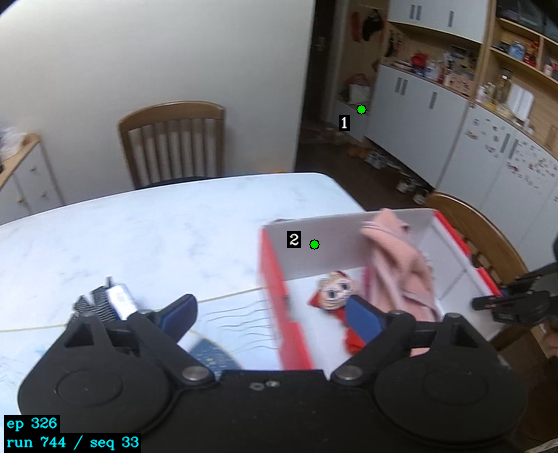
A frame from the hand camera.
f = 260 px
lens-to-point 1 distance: 2372 mm
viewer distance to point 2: 326 mm
